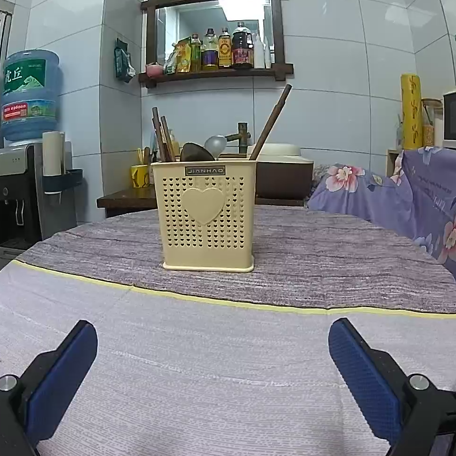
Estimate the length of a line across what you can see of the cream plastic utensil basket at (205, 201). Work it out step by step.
Real size ≈ 13.2 cm
Edges: (158, 213), (252, 216)
Apparent size = √((252 − 158)² + (216 − 213)²) = 94 px
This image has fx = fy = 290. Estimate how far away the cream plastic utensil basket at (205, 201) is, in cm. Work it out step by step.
Distance = focal length × real size / apparent size = 290 × 13.2 / 94 = 40.7 cm
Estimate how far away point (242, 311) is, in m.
0.317
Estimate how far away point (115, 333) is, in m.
0.275
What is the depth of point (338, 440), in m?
0.142
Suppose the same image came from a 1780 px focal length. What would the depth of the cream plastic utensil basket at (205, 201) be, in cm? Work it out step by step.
Distance = focal length × real size / apparent size = 1780 × 13.2 / 94 = 250.0 cm
